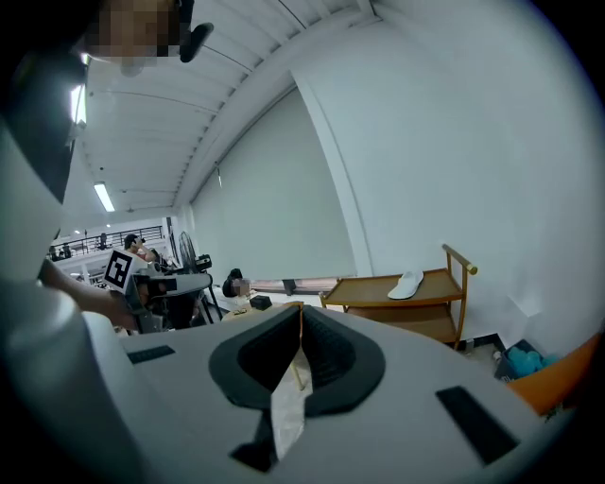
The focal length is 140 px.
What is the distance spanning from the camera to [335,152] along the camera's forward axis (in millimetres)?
832

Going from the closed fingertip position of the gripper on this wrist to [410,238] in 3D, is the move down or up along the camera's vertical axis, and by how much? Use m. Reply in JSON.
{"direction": "up", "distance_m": 0.047}

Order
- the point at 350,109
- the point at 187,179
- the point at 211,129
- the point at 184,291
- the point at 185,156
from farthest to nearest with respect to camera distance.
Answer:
1. the point at 187,179
2. the point at 185,156
3. the point at 211,129
4. the point at 350,109
5. the point at 184,291

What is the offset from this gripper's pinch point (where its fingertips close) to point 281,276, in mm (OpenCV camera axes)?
(-238, 377, 1428)

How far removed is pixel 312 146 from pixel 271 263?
1244 mm

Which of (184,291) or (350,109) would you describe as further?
(350,109)

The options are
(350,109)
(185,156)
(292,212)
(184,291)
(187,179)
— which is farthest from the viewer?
(187,179)

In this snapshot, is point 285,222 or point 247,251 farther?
point 247,251

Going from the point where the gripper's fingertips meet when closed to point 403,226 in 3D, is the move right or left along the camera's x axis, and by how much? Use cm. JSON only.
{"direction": "right", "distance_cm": 56.4}

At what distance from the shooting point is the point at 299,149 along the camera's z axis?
1151mm

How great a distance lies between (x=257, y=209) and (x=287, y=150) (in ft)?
2.322

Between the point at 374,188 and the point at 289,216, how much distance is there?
0.790m

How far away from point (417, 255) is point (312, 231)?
79.9 cm

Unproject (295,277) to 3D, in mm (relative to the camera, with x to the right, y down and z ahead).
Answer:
(-81, 407, 1423)

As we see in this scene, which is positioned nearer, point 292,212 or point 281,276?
point 292,212

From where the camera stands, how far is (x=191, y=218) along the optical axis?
2895 mm

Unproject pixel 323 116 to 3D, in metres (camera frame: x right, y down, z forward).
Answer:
(0.143, -0.846, 0.818)

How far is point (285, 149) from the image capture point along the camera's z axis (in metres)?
1.231

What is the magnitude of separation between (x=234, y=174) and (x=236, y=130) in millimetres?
579

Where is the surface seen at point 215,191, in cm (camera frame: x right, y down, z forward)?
(-146.5, -76.7, 208.9)

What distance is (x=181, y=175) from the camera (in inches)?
88.49

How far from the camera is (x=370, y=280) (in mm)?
805

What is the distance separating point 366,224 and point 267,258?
115.4 centimetres

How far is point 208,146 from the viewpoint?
1629 mm

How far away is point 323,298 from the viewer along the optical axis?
73.8 cm

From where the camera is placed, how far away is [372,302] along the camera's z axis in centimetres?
56.5

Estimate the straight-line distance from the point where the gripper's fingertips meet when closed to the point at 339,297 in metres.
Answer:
0.689
